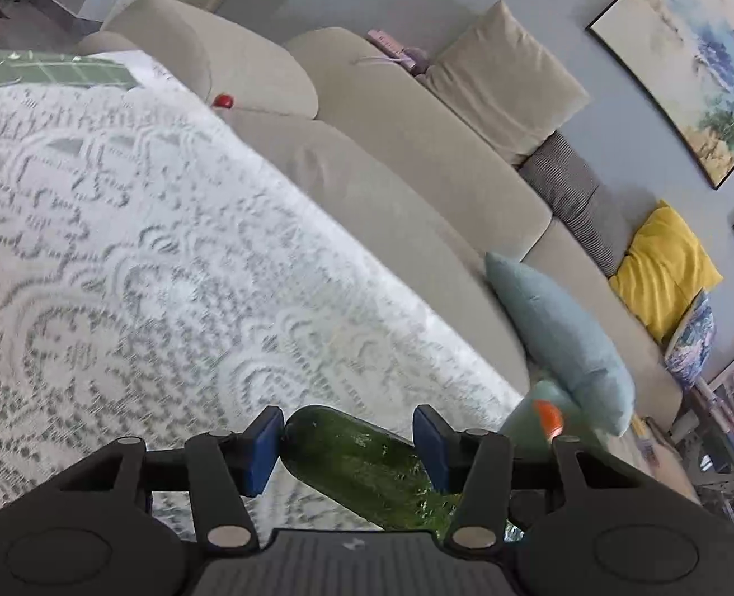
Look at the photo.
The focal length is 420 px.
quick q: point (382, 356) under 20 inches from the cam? yes
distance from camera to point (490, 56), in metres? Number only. 1.132
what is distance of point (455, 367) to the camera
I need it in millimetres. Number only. 458
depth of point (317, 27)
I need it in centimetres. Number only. 128.6
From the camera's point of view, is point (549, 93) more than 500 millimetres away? yes
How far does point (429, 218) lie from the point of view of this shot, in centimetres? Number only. 92.9
